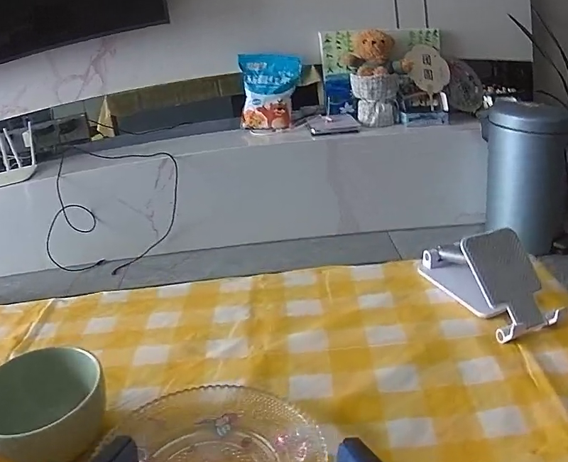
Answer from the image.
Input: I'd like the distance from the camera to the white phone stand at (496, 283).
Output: Its depth is about 0.39m.
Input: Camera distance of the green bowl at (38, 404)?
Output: The depth is 0.32m.
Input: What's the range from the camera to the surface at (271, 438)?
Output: It's roughly 0.31m from the lens.
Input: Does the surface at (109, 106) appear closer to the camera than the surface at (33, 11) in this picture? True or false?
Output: False
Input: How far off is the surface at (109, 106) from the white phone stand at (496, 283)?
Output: Just about 1.48m.
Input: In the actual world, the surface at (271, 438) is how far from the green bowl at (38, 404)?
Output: Best guess: 0.16m.
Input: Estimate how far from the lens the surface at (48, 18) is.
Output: It's about 1.38m away.
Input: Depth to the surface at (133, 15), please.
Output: About 1.40m from the camera.
